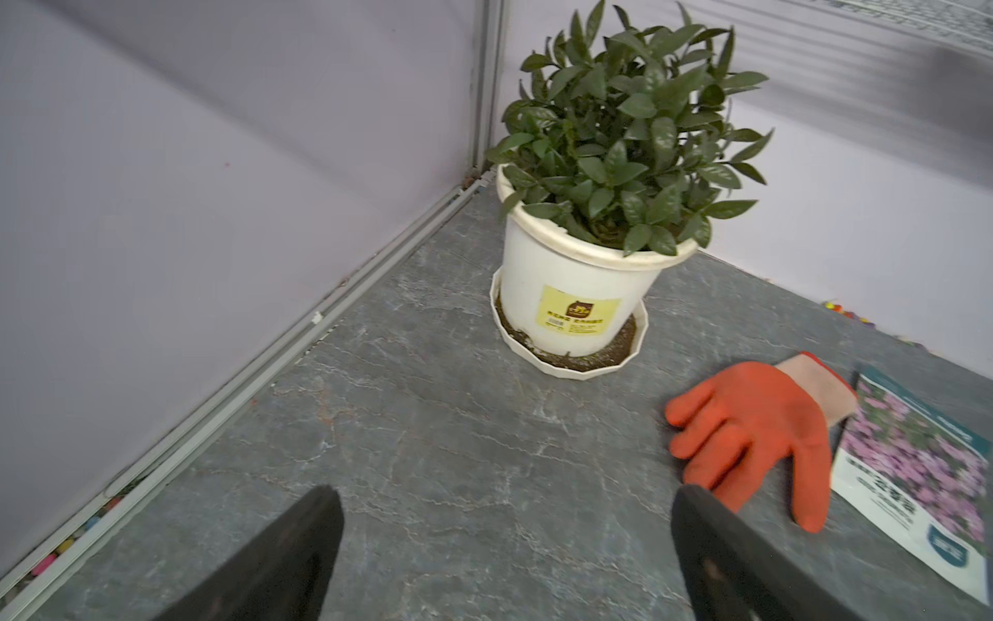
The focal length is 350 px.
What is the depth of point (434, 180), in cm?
49.3
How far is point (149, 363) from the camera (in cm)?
25.1
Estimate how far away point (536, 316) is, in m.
0.309
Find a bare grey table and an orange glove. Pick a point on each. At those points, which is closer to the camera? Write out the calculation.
Bare grey table: pixel (430, 458), depth ≈ 27.4 cm
Orange glove: pixel (753, 431), depth ≈ 30.6 cm
Compare the depths: 27.4 < 30.6
Closer to the camera: bare grey table
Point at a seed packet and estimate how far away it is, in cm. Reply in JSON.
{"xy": [914, 458], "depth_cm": 32.3}
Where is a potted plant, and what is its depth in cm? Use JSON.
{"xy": [569, 289], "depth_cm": 26.8}
